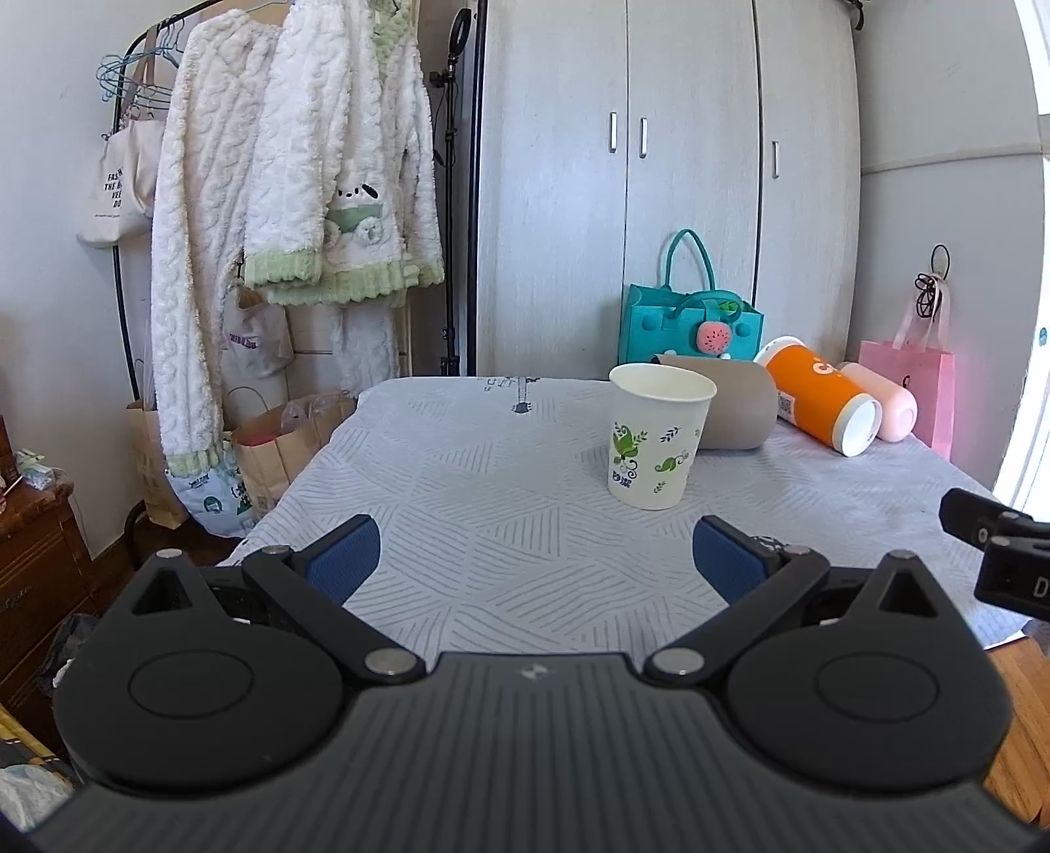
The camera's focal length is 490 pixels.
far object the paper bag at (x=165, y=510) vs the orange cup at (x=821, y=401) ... the paper bag
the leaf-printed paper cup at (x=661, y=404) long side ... 0.095 m
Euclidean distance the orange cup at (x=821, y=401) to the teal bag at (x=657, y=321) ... 0.556 m
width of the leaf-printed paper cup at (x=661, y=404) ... 0.054 m
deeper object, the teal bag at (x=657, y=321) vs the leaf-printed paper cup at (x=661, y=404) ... the teal bag
